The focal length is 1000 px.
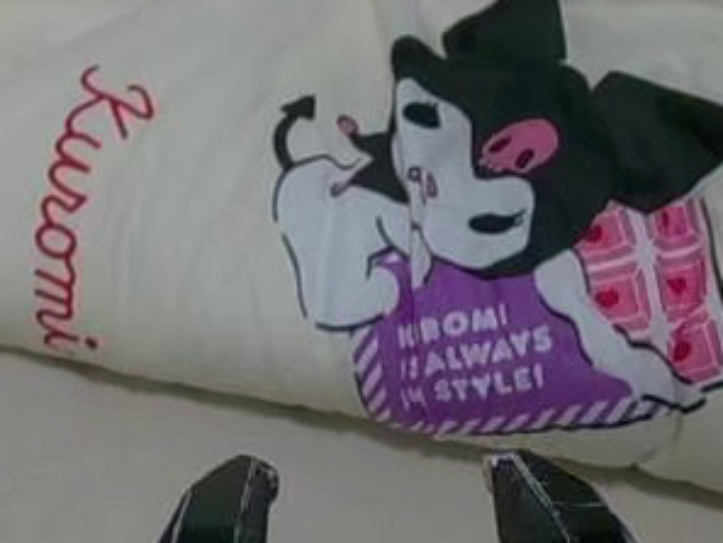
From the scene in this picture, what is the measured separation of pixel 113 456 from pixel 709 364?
27.9 cm

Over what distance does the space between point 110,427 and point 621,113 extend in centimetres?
28.8

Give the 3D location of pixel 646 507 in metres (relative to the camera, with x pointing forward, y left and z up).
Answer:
(0.466, -0.132, -0.110)

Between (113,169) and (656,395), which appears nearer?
(656,395)

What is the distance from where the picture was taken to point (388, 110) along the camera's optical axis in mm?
496

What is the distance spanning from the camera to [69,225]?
0.48m

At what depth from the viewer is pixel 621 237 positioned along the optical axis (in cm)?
43.0

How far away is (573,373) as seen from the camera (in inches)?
16.57

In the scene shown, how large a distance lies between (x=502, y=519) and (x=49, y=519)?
40.4 cm

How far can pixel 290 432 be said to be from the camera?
0.48 m

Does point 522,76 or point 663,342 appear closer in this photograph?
point 663,342

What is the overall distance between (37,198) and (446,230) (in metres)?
0.20

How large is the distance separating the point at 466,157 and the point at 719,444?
17.0 centimetres

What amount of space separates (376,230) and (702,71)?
154 mm

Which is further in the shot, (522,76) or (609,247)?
(522,76)

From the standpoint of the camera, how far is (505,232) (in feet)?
1.46

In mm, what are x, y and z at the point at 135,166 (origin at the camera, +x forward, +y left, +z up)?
(486, 111, 51)

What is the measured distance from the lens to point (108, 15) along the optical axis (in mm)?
628

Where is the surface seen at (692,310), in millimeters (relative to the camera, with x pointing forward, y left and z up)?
(416, -135, -16)

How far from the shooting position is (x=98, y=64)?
52.5cm

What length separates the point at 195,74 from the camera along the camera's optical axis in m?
0.52
